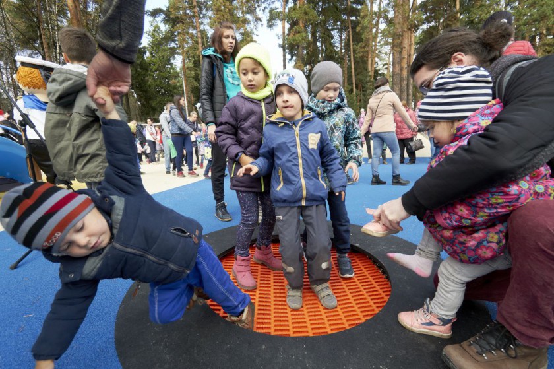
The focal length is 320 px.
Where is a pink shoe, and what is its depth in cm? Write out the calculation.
Location: (427, 322)
Endpoints: (398, 315), (451, 328)
Size in the image = √((451 - 398)² + (328 - 315)²) = 55 px
Actual size ≈ 16.7 cm
Distance = focal length · actual size / size in the image = 320 · 16.7 / 55 = 97.2 cm
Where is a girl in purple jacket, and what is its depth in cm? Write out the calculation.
Location: (243, 153)
Endpoints: (249, 44), (251, 288)
Size in the image = √((251 - 249)² + (288 - 44)²) = 244 px
Actual size ≈ 106.0 cm
Distance = focal length · actual size / size in the image = 320 · 106.0 / 244 = 139.0 cm
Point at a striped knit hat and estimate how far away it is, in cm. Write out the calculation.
Location: (456, 94)
Endpoints: (417, 115), (490, 75)
Size in the image = √((490 - 417)² + (115 - 75)²) = 83 px
Actual size ≈ 22.3 cm
Distance = focal length · actual size / size in the image = 320 · 22.3 / 83 = 86.0 cm
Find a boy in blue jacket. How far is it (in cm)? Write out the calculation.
Location: (299, 186)
Endpoints: (289, 69), (322, 305)
Size in the image = √((322 - 289)² + (305 - 69)²) = 238 px
Actual size ≈ 92.1 cm
Distance = focal length · actual size / size in the image = 320 · 92.1 / 238 = 123.8 cm
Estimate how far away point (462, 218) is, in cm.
84.7
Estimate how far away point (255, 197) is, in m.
1.40
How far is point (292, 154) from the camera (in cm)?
121.1
